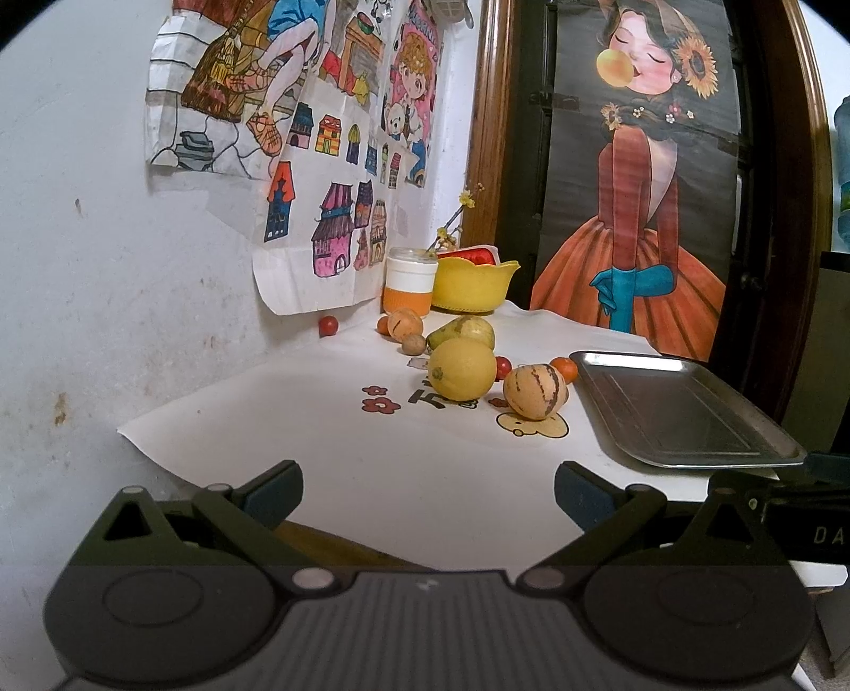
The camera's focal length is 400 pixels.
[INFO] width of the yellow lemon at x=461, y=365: 6 centimeters.
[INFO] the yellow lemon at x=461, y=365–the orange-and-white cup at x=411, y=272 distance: 32 centimeters.
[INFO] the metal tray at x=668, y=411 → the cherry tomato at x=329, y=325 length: 39 centimeters.
